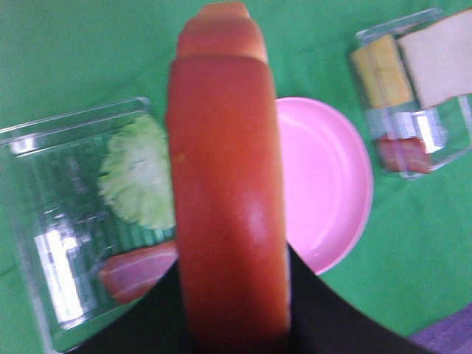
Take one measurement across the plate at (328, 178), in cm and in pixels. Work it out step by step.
True size ≈ 19.1 cm
Edges: (321, 102), (334, 265)
Apparent size = √((334 - 321)² + (265 - 102)²) = 164 px
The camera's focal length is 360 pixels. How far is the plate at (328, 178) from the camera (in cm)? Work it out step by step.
Depth = focal length × true size / apparent size = 360 × 19.1 / 164 = 41.9 cm
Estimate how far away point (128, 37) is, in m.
0.394
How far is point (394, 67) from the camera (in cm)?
41.9
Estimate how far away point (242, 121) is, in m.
0.061
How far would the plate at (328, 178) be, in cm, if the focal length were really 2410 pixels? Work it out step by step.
Depth = focal length × true size / apparent size = 2410 × 19.1 / 164 = 280.7 cm
